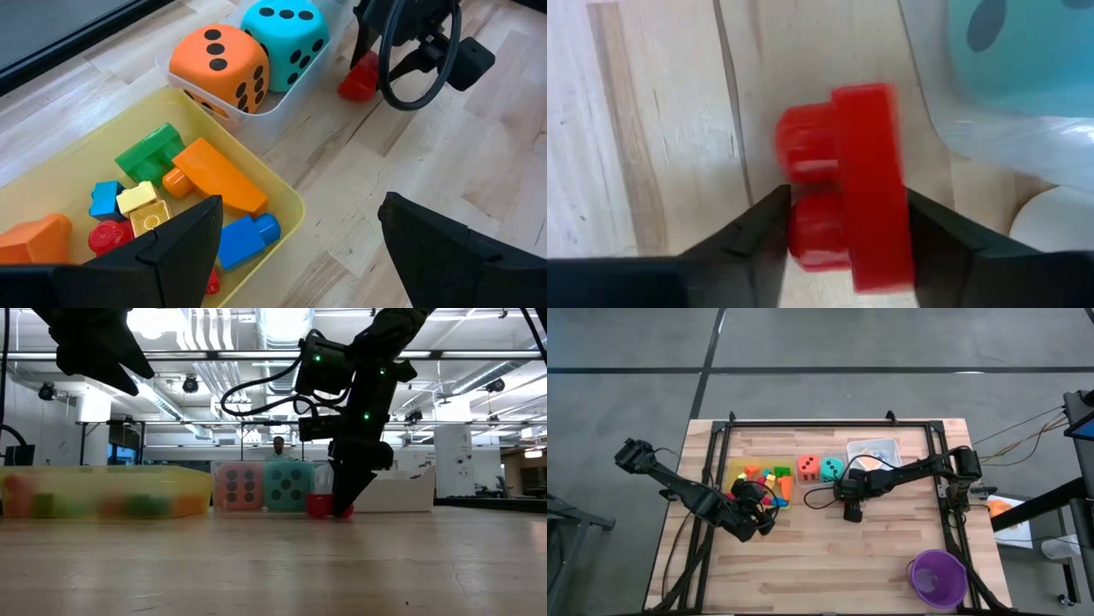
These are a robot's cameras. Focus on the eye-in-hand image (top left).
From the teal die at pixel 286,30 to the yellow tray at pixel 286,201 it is 18 centimetres.
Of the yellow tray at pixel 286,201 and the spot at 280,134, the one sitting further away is the spot at 280,134.
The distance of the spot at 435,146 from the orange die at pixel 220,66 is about 26 centimetres.
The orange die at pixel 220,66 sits 26 centimetres from the camera.
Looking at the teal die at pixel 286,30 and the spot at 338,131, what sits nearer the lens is the teal die at pixel 286,30.
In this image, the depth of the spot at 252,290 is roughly 24 centimetres.
